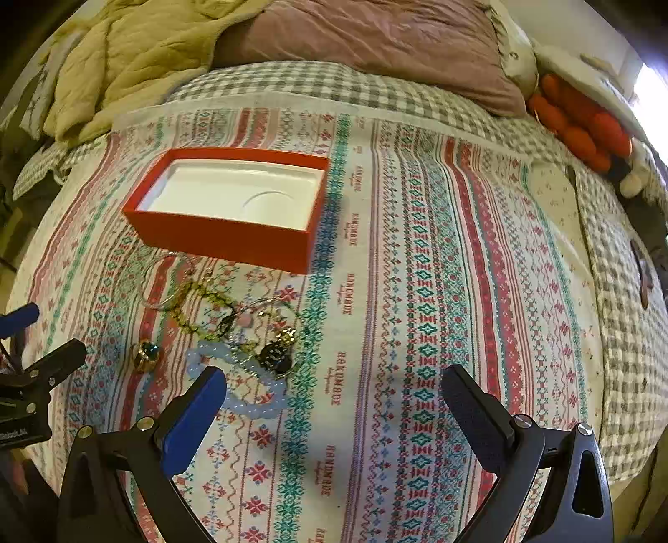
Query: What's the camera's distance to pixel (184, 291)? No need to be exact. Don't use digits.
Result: one hundred ninety-six millimetres
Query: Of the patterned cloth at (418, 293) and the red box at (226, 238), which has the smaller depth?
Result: the red box
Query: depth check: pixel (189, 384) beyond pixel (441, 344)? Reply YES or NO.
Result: NO
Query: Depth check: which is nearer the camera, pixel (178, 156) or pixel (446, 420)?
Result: pixel (446, 420)
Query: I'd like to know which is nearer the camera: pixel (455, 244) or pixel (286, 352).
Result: pixel (286, 352)
